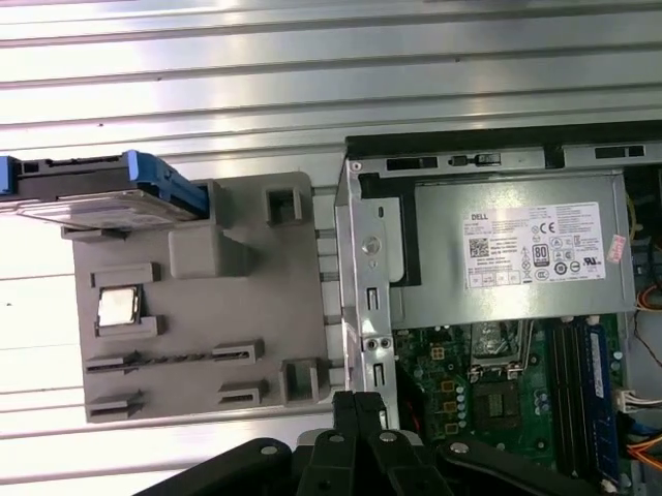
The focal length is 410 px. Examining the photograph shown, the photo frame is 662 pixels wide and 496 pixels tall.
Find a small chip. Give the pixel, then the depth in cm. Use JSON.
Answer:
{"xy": [115, 309], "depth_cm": 35.5}

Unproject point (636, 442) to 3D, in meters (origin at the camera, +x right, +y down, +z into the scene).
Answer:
(0.254, 0.157, 0.335)

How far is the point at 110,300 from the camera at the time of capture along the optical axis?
0.357 m

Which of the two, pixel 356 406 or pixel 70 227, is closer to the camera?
pixel 356 406

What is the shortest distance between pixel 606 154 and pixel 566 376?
0.222 meters

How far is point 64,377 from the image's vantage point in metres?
0.370

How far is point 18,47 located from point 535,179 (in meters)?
0.461

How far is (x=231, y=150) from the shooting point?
0.382 m

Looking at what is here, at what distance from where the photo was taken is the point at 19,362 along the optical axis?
370 mm

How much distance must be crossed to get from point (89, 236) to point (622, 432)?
0.475 m

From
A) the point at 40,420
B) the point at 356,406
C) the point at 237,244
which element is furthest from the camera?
the point at 40,420

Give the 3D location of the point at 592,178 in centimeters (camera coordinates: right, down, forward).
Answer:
(14.5, -4.1, 22.4)

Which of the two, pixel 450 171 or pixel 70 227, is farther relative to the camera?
pixel 70 227

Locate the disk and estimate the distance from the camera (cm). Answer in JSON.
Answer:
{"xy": [98, 196], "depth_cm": 23.0}

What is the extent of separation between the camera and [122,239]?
14.30 inches

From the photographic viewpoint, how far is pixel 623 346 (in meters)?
0.370

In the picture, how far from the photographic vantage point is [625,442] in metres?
0.340

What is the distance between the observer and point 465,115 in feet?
1.277

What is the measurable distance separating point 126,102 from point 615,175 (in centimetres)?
39.5
